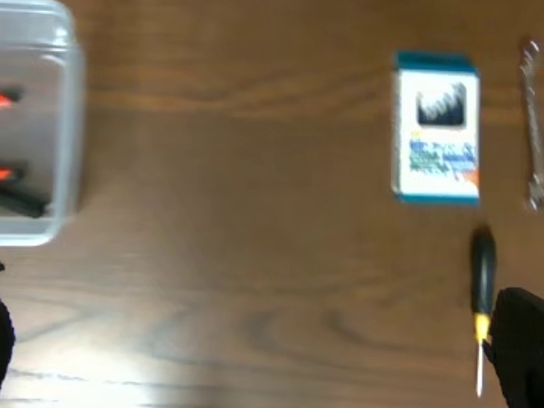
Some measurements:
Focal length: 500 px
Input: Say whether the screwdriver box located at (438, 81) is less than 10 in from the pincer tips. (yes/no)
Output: No
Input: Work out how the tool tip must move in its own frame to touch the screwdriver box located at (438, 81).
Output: 7.1 in right, then 2.8 in down, then 15.3 in forward
